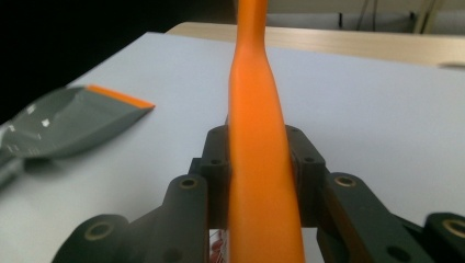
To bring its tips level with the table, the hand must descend 0.093 meters.
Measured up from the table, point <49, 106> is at 0.018 meters.
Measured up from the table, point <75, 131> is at 0.000 meters.
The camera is 0.177 meters above the table.
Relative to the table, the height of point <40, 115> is 0.018 meters.
